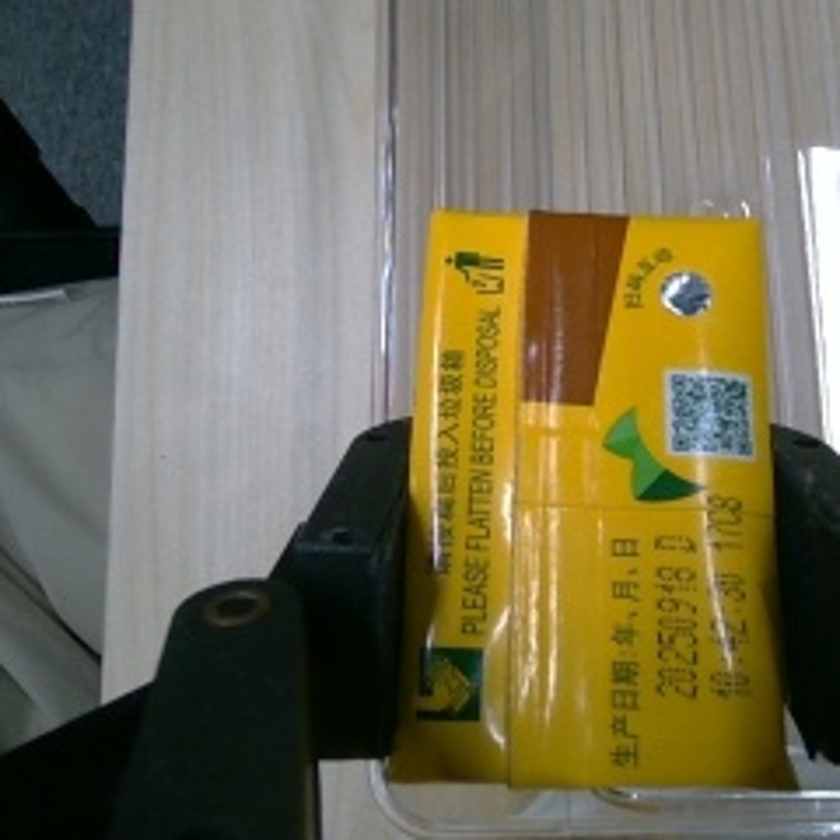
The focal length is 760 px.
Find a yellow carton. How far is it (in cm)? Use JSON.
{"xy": [593, 680], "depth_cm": 6.7}
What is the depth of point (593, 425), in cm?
7.4
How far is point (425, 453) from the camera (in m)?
0.07
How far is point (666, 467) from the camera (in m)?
0.07
